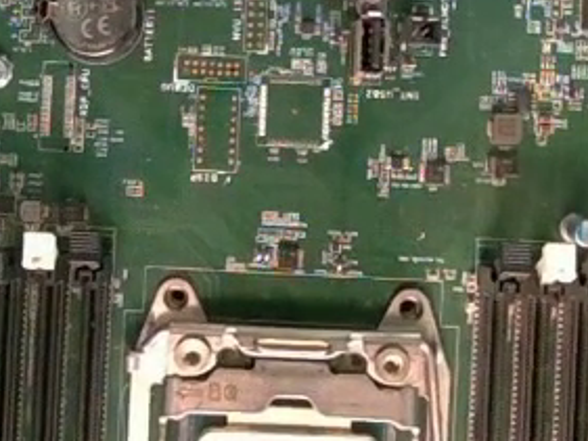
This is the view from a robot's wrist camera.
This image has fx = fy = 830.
### I'd like the distance from the camera to the point at [3, 218].
About 197 millimeters

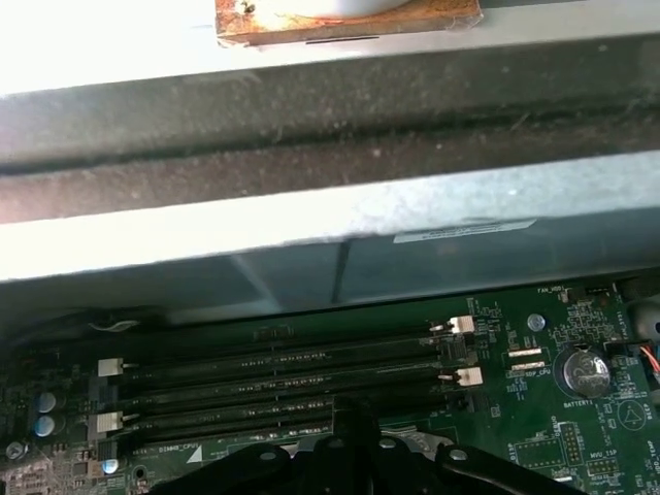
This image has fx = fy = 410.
### I'd like the distance from the camera to the metal case wall @ [330, 217].
About 39 millimeters

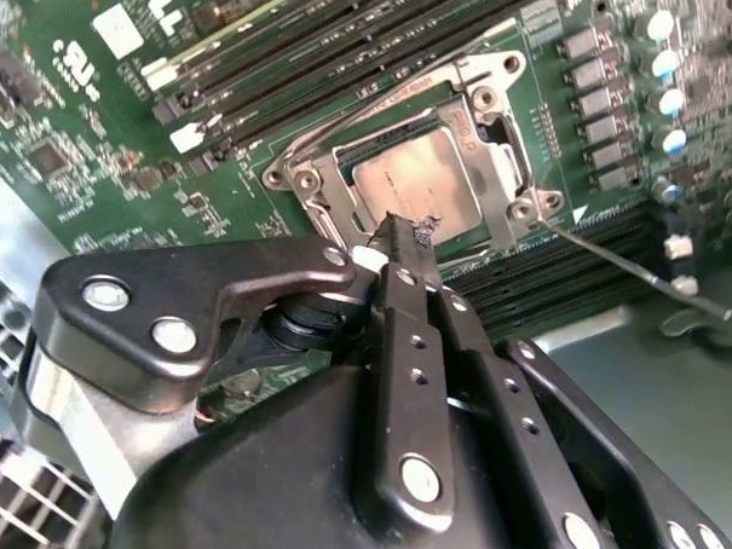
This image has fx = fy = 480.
### I'd like the distance from the camera to the cpu cover @ [326, 191].
About 180 millimeters

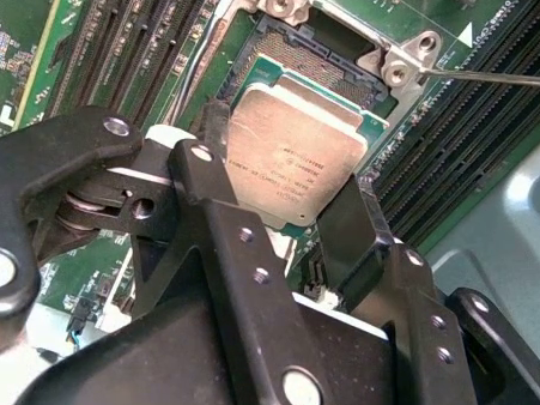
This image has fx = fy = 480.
### I'd like the distance from the camera to the cpu @ [297, 158].
About 142 millimeters

